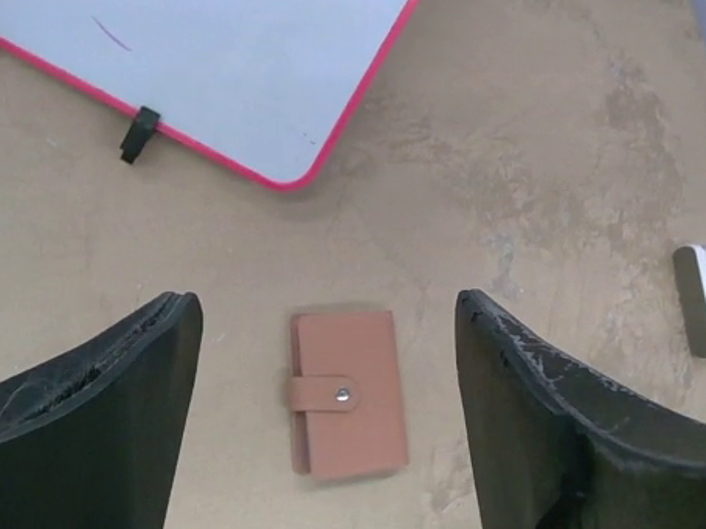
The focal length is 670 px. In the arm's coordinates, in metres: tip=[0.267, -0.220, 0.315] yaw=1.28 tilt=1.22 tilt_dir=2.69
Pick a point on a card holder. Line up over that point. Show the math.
Card holder: at (343, 388)
Where the gripper would land: (151, 394)
Gap right in the image ≈ 0.119 m
Gap up in the image ≈ 0.005 m
Image right, in the arm's axes = (cos(yaw), sin(yaw)) = (cos(1.28), sin(1.28)) = (0.287, 0.958)
Image up, in the arm's axes = (-sin(yaw), cos(yaw)) = (-0.958, 0.287)
Move = gap right × image right + gap up × image up = 0.119 × (0.287, 0.958) + 0.005 × (-0.958, 0.287) = (0.029, 0.115) m
Target = tip + move = (0.267, -0.220) + (0.029, 0.115) = (0.296, -0.105) m
Distance to move = √(0.029² + 0.115²) = 0.119 m
Lined up before the move (within 0.02 m)? 0.119 ≥ 0.02, so no
